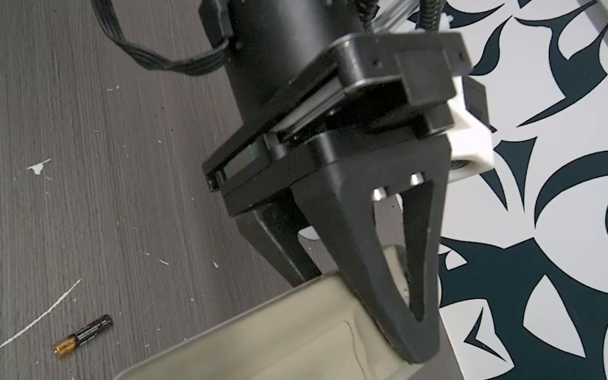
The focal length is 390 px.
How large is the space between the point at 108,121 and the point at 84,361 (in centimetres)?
21.8

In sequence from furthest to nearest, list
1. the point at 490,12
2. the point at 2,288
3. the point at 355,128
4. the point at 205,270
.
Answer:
the point at 490,12 > the point at 205,270 > the point at 2,288 > the point at 355,128

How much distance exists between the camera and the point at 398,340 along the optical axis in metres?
0.138

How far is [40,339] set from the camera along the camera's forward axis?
259 mm

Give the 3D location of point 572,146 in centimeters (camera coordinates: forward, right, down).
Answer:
(61.9, 40.4, -5.8)

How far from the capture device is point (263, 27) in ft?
0.461

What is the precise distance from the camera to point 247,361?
109 millimetres

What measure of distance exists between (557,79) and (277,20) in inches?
25.63

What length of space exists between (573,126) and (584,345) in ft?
1.000

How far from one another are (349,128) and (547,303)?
636 millimetres

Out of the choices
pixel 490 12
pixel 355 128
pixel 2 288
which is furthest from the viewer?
pixel 490 12

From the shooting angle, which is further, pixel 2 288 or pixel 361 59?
pixel 2 288

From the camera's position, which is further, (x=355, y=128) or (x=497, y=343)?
(x=497, y=343)

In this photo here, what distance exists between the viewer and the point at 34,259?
28.0 centimetres

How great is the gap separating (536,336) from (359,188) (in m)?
0.640

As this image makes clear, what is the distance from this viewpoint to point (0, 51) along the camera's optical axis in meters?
0.340

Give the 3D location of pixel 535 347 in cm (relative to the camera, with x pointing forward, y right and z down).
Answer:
(61.7, 36.2, 23.4)

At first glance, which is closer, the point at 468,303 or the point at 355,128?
the point at 355,128

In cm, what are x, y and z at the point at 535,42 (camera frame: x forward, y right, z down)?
(67.0, 37.1, -21.9)

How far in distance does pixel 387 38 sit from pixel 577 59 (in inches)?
25.90

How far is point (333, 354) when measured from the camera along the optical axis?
12.5 cm

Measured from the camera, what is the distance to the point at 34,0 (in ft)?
1.280

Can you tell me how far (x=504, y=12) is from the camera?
708mm
